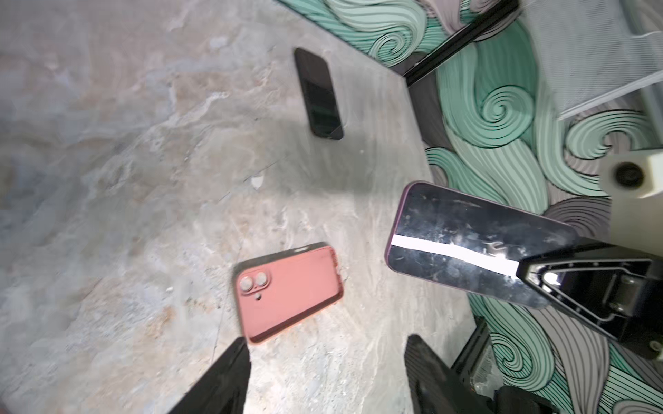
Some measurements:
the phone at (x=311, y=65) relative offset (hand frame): Left: 2.0 cm; up: 12.2 cm; forward: 41.3 cm
